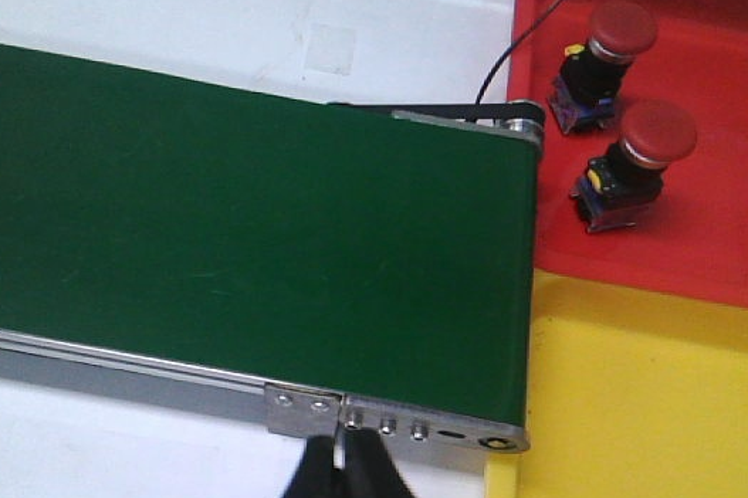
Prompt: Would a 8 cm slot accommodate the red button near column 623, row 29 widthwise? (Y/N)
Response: Y

